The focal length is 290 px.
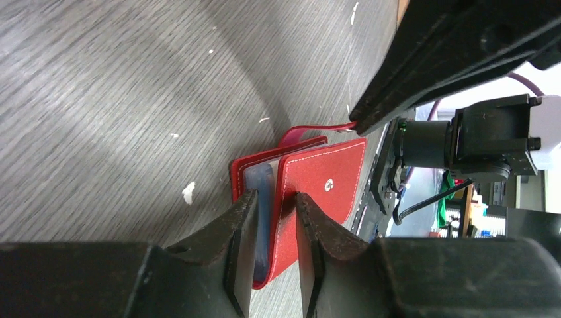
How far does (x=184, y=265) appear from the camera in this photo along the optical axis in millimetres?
44

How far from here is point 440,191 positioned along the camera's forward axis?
0.797 metres

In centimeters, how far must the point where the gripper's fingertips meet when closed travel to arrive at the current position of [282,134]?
5.1

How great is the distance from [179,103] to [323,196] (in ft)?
0.329

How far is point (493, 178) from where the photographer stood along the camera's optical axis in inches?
12.06

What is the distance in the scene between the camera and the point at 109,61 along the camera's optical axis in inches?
3.97

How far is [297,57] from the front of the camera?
0.641 feet

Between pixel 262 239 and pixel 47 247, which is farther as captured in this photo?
pixel 262 239

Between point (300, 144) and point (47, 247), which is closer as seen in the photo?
point (47, 247)

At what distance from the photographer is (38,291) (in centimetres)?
3.1

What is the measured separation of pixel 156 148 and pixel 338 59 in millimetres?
183

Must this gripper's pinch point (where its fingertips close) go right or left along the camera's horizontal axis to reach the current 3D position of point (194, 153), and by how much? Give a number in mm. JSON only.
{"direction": "left", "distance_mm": 37}

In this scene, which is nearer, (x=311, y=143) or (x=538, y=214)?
(x=311, y=143)

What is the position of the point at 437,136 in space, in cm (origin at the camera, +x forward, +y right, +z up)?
(34.7, 19.2, 3.0)

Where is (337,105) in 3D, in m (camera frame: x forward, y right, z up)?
(0.251, 0.050, 0.048)

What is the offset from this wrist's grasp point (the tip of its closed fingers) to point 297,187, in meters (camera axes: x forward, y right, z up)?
(0.001, 0.011, 0.004)

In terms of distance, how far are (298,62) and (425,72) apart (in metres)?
0.104

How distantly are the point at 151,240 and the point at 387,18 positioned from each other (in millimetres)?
360

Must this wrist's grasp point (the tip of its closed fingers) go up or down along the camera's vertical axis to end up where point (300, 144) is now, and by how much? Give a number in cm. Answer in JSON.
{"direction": "up", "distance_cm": 2.9}

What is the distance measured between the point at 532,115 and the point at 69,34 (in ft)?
1.231

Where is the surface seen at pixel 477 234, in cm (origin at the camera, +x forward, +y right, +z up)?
(260.0, 181.5, -67.2)

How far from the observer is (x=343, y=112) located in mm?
260

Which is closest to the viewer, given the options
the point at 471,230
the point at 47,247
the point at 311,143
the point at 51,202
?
the point at 47,247

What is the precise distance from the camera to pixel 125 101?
0.348 feet

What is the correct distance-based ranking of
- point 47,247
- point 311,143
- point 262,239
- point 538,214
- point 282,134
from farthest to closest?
point 538,214 > point 311,143 > point 282,134 > point 262,239 > point 47,247

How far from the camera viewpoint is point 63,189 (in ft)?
0.303
